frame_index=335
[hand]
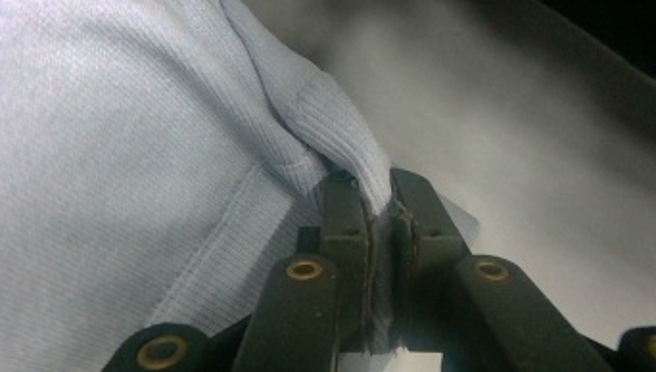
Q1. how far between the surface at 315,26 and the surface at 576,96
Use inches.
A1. About 4.1 in.

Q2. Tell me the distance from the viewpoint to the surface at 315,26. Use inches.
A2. About 6.3 in.

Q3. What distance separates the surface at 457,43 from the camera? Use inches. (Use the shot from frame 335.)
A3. About 6.4 in.

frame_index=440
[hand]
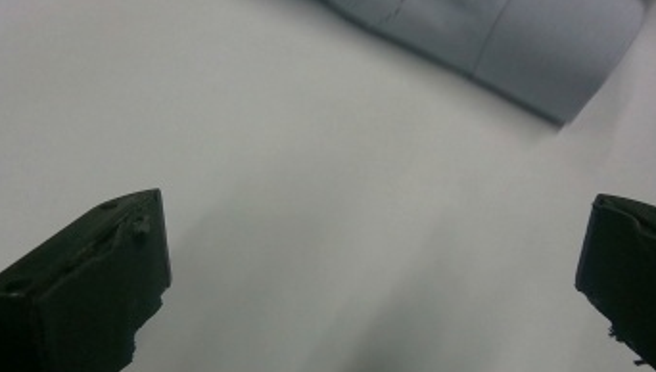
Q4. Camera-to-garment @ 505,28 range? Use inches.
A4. About 7.9 in.

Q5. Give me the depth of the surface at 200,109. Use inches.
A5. About 8.3 in.

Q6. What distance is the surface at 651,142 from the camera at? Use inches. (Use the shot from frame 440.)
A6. About 8.1 in.

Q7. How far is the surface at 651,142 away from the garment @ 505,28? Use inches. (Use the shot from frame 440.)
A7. About 3.8 in.

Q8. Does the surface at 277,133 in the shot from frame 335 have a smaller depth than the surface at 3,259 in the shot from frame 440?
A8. Yes.

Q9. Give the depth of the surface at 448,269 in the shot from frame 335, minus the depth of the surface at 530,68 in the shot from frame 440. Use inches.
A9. -4.6 in.

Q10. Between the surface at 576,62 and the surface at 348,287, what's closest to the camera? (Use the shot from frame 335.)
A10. The surface at 348,287.

